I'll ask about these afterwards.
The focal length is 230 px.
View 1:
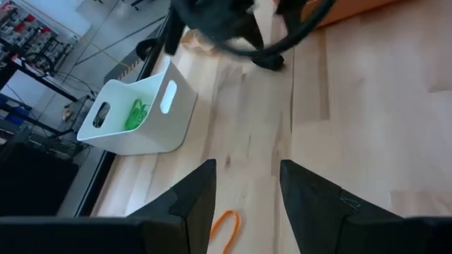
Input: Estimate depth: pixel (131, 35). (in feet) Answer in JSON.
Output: {"estimate_ft": 12.0}
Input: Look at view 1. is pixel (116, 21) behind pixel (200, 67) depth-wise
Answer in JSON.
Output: {"estimate": true}
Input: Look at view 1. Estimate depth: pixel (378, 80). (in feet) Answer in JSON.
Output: {"estimate_ft": 0.8}
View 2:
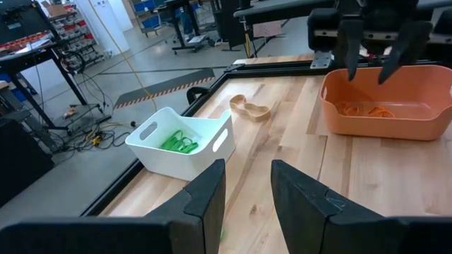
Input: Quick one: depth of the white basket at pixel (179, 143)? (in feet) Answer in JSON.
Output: {"estimate_ft": 1.8}
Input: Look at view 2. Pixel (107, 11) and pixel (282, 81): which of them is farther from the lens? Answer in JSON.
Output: {"estimate": "pixel (107, 11)"}
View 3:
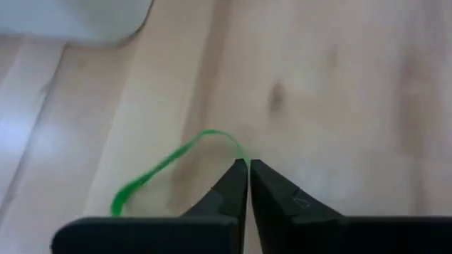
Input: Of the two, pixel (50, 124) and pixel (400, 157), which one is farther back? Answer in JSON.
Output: {"estimate": "pixel (50, 124)"}
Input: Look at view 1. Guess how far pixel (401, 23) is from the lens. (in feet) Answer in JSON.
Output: {"estimate_ft": 0.9}
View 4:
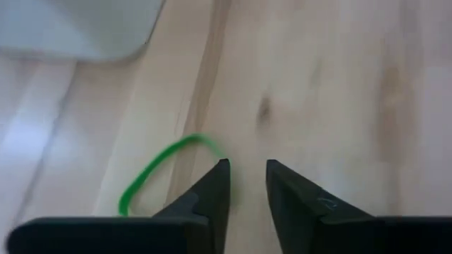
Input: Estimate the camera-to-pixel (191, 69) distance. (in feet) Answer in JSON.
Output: {"estimate_ft": 0.5}
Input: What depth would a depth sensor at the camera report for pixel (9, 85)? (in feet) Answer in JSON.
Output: {"estimate_ft": 0.6}
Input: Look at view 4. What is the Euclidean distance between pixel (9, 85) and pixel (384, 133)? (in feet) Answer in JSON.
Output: {"estimate_ft": 0.9}
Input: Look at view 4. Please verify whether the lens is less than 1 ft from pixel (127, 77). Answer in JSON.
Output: {"estimate": true}
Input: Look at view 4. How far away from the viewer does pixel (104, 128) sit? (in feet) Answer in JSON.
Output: {"estimate_ft": 0.5}
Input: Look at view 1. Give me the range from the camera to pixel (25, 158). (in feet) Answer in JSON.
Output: {"estimate_ft": 6.7}
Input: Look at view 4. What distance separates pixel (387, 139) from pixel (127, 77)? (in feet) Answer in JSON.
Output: {"estimate_ft": 0.5}
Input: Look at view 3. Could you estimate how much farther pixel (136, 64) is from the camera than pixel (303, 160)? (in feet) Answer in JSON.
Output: {"estimate_ft": 0.1}
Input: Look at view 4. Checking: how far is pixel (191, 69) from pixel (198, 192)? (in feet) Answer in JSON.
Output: {"estimate_ft": 0.3}
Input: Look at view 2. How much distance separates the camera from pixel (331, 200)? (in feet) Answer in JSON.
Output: {"estimate_ft": 0.2}
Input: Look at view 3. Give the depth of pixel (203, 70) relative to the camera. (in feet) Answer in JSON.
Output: {"estimate_ft": 0.4}
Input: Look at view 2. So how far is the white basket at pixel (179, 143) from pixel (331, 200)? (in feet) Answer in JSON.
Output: {"estimate_ft": 1.6}
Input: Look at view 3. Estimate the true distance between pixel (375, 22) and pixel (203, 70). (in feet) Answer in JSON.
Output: {"estimate_ft": 0.3}
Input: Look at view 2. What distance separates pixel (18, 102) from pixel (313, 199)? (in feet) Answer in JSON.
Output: {"estimate_ft": 10.1}
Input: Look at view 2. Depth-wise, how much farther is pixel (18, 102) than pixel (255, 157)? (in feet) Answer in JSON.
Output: {"estimate_ft": 6.1}
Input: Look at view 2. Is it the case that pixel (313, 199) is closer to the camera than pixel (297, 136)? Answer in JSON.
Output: {"estimate": true}
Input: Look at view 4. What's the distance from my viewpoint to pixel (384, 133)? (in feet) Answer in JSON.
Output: {"estimate_ft": 0.4}
